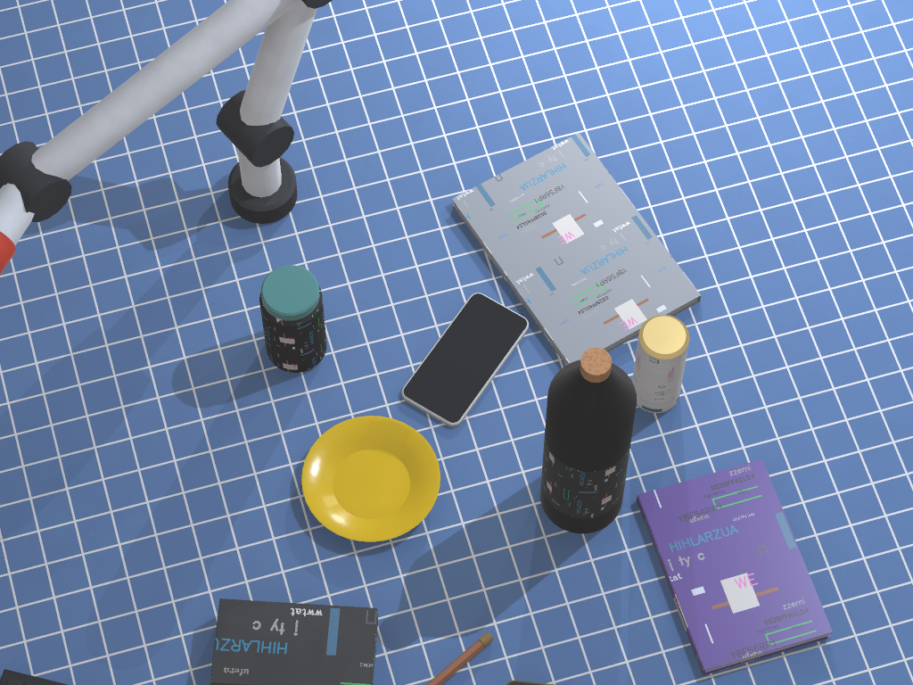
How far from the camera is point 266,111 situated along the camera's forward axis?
268.7 cm

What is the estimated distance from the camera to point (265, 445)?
2714 mm

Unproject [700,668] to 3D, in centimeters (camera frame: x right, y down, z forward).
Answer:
(25.1, 33.6, 259.2)

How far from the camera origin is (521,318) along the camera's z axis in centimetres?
277.8

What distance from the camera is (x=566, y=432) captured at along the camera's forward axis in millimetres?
2468

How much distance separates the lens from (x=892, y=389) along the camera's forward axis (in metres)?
2.75

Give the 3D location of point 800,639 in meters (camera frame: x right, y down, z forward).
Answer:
(0.354, 0.306, 2.594)

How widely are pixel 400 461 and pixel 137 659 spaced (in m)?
0.35

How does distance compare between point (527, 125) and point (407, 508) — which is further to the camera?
point (527, 125)

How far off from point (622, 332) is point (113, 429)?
1.853 feet

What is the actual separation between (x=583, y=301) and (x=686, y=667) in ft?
1.43

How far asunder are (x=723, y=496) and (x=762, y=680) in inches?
8.00

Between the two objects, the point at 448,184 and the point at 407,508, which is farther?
the point at 448,184

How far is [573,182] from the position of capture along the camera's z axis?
9.362 ft

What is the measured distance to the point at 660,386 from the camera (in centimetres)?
267.3

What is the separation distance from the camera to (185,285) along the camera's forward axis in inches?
110.49
